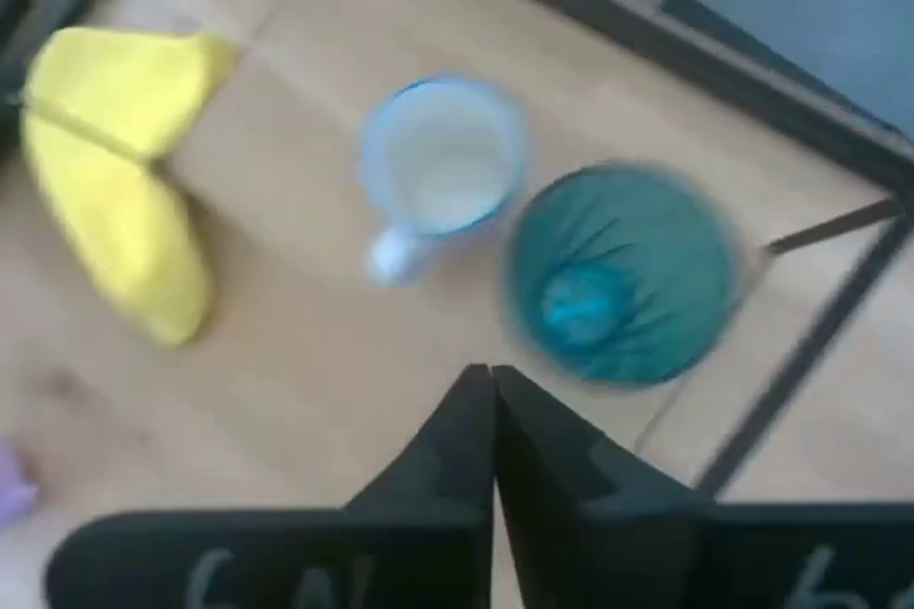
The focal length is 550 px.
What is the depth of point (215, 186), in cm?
43.0
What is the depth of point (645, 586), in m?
0.043
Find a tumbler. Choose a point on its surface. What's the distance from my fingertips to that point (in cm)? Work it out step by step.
Where the fingertips would meet: at (498, 400), depth ~ 10.9 cm
Tumbler: at (623, 269), depth ~ 37.7 cm
Forward = object depth - fingertip depth = 37.7 - 10.9 = 26.8 cm
Right of the fingertips ~ 11.2 cm
Down from the fingertips ~ -4.4 cm
Straight-line distance = sqrt(forward**2 + right**2 + down**2) = sqrt(26.8**2 + 11.2**2 + (-4.4)**2) = 29.4 cm
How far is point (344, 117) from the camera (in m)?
0.421
